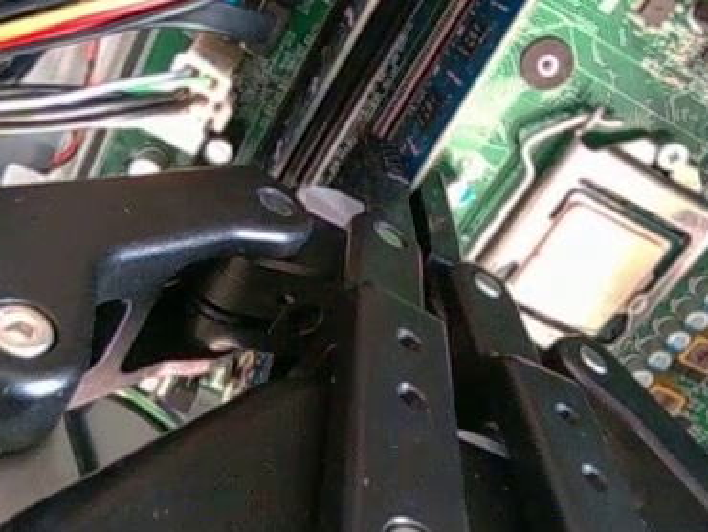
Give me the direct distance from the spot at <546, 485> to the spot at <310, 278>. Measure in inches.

1.8 in.

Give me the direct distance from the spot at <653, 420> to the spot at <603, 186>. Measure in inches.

3.2 in.

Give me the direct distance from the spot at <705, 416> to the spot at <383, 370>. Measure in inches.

6.8 in.

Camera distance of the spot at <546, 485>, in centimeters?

8.6 cm.

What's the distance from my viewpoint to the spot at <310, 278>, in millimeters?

114 mm.

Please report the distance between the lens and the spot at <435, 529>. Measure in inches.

2.8 in.

